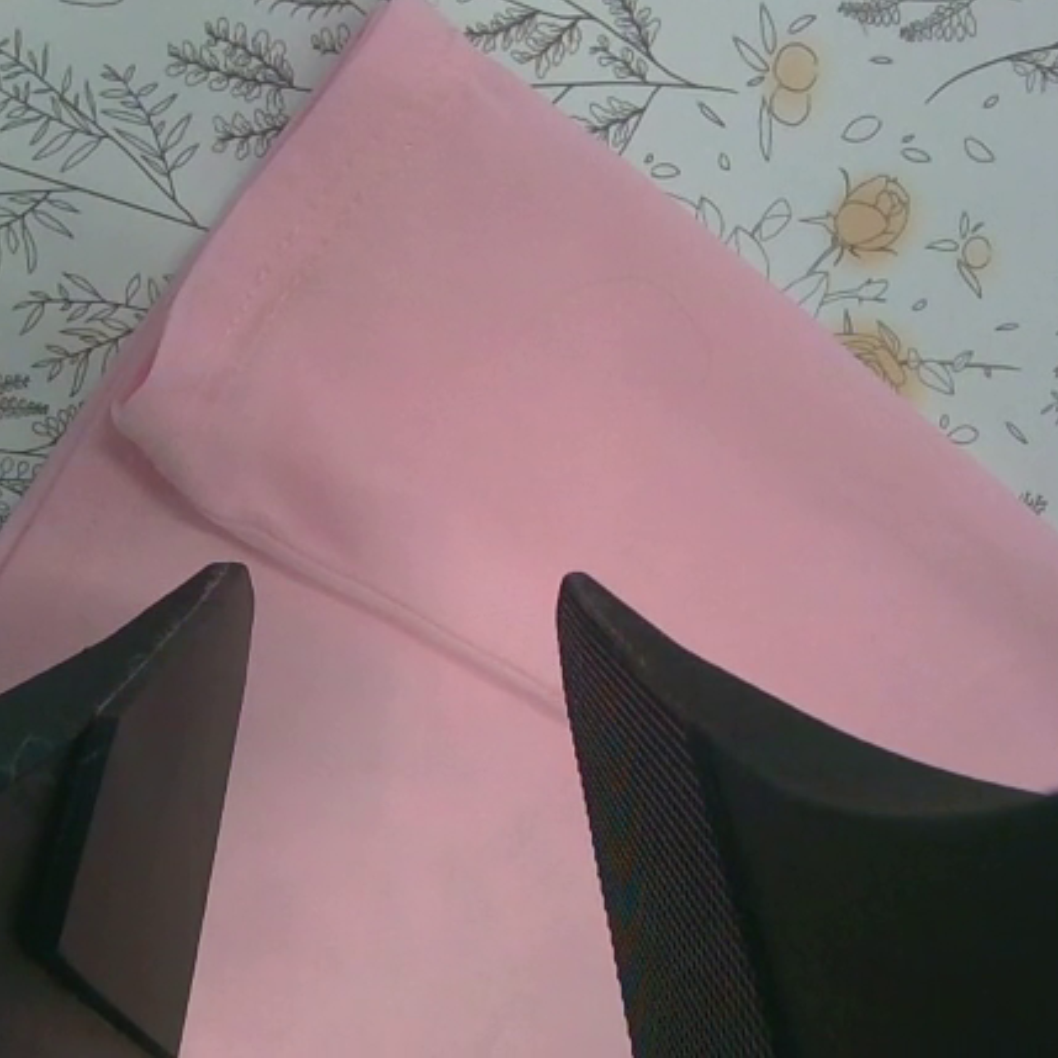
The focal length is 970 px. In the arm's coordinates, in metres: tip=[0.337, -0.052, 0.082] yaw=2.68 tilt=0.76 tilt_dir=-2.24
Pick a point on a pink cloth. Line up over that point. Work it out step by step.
Pink cloth: at (455, 368)
Going straight down, the gripper lands at: (341, 516)
Gap right in the image ≈ 0.024 m
Gap up in the image ≈ 0.032 m
Image right, in the arm's axes = (cos(yaw), sin(yaw)) = (cos(2.68), sin(2.68)) = (-0.895, 0.445)
Image up, in the arm's axes = (-sin(yaw), cos(yaw)) = (-0.445, -0.895)
Move = gap right × image right + gap up × image up = 0.024 × (-0.895, 0.445) + 0.032 × (-0.445, -0.895) = (-0.036, -0.018) m
Goal = tip + move = (0.337, -0.052) + (-0.036, -0.018) = (0.301, -0.070) m
Distance to move = √((-0.036)² + (-0.018)²) = 0.040 m
Lined up to begin with (within 0.02 m)? 0.040 ≥ 0.02, so no
